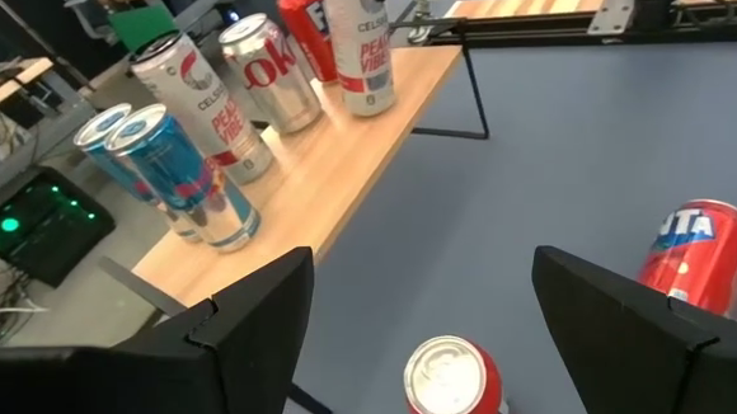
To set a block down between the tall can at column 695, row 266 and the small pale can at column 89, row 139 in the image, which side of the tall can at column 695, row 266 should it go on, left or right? left
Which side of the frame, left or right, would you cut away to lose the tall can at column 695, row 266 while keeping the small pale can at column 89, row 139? right
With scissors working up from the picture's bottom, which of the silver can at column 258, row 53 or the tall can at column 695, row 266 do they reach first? the tall can
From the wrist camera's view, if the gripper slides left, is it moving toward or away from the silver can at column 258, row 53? toward
